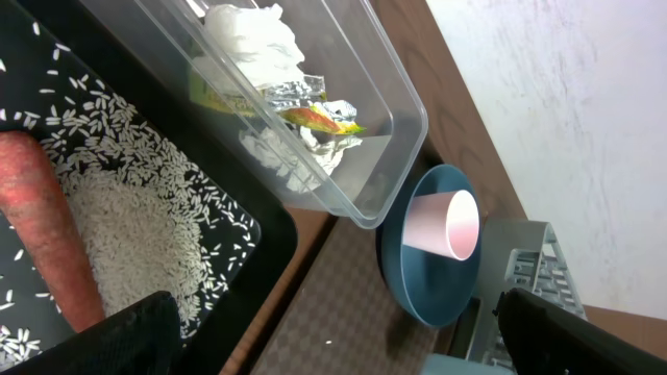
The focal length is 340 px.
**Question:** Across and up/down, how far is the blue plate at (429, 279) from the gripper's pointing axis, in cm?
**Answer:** 13.0 cm right / 24.8 cm down

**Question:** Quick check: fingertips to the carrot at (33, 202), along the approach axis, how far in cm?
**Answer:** 8.1 cm

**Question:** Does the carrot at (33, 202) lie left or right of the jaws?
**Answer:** left

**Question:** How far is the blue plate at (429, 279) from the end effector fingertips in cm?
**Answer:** 40.6 cm

